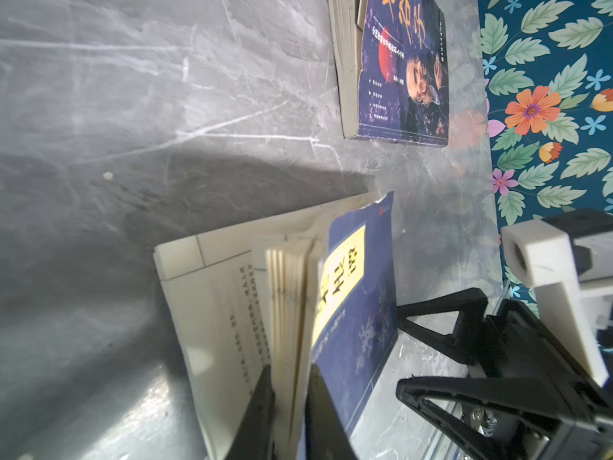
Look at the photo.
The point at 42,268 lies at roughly 0.083 meters from the camera.
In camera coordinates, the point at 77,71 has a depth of 0.092 meters.
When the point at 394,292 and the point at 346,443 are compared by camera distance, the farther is the point at 394,292.
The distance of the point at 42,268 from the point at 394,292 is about 0.227 meters.
